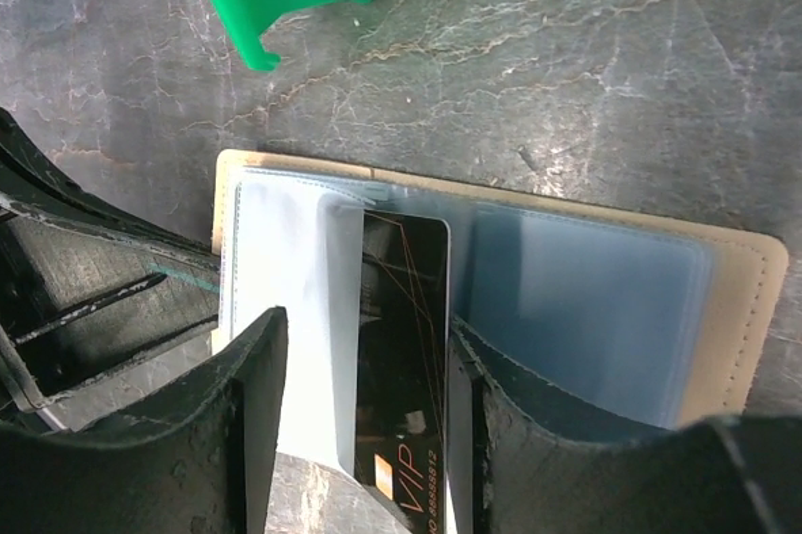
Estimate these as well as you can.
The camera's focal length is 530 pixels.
gripper tip distance to the thin dark credit card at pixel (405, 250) - 27 millimeters.
